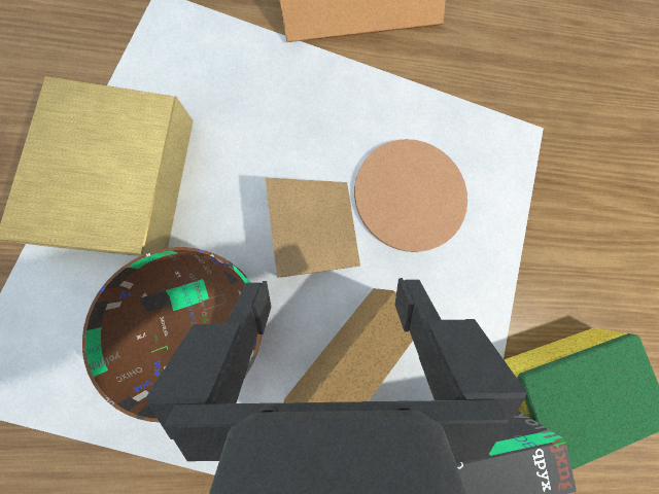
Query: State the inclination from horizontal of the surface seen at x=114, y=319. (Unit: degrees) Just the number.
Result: 70
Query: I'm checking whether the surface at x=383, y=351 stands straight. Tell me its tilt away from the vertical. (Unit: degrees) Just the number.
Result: 90
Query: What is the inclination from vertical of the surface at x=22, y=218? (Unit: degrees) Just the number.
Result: 90
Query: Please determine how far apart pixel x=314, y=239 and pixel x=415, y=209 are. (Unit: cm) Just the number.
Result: 9
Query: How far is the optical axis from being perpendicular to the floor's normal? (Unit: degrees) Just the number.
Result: 80
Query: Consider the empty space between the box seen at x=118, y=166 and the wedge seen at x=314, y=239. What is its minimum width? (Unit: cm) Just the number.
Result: 7
